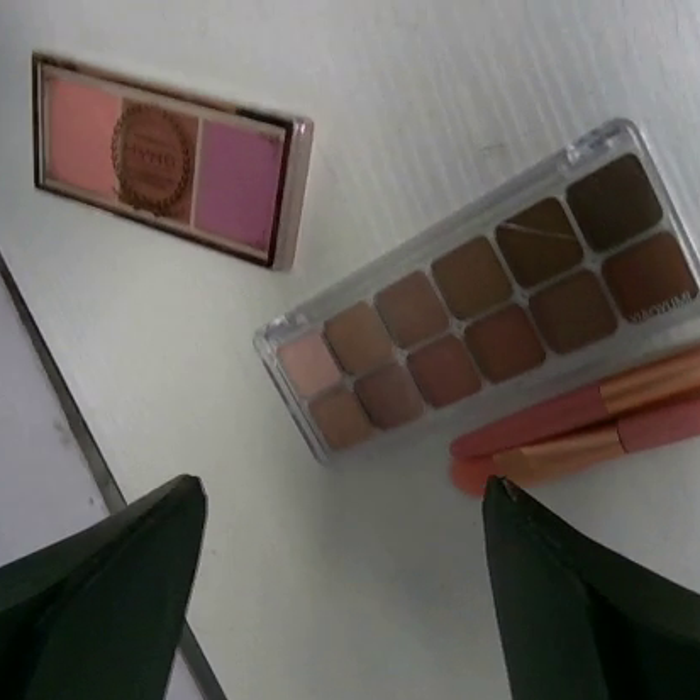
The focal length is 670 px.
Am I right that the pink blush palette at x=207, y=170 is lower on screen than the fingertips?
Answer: No.
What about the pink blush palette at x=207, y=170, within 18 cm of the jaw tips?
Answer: Yes.
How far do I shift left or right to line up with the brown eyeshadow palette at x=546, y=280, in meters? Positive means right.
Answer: +0.053
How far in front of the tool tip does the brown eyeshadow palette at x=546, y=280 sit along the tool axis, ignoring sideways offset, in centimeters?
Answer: 6.0
